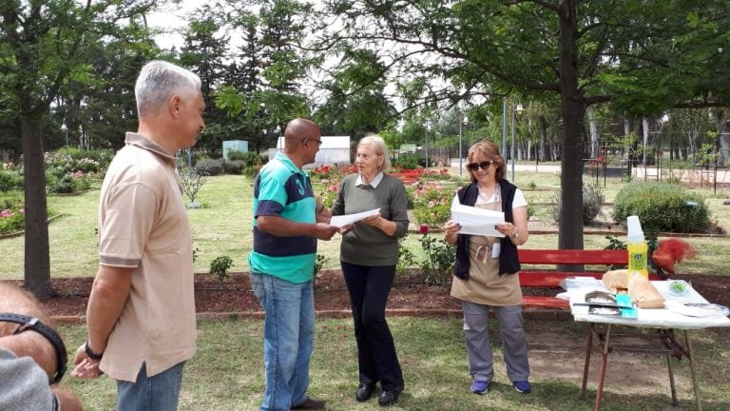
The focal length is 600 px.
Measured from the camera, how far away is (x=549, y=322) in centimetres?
590

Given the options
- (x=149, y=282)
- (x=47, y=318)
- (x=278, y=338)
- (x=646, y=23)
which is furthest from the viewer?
(x=646, y=23)

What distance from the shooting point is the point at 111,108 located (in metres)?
61.8

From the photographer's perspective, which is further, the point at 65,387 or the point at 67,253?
the point at 67,253

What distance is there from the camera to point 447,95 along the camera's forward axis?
7012 mm

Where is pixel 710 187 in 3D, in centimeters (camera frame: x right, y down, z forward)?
(1274, -65, 2219)

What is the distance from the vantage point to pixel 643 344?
17.0ft

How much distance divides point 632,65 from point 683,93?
1.51 meters

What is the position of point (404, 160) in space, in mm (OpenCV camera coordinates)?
(2739, -3135, 41781)

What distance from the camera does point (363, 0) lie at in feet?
19.6

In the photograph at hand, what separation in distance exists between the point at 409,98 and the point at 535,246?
4858 millimetres

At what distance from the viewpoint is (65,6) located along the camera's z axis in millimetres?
5875

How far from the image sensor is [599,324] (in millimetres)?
5449

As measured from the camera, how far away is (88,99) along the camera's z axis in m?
62.7

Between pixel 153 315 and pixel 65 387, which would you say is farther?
pixel 153 315

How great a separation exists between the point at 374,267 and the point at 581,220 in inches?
148

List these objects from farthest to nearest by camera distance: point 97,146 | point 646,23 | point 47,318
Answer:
point 97,146
point 646,23
point 47,318

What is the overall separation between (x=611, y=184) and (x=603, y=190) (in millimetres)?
4453

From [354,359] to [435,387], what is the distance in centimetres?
86

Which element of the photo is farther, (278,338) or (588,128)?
(588,128)

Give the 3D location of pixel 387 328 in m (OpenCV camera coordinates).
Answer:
(0.15, 0.83, 4.07)

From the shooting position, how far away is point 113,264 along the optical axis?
1.94m

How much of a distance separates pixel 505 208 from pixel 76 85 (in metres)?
5.42
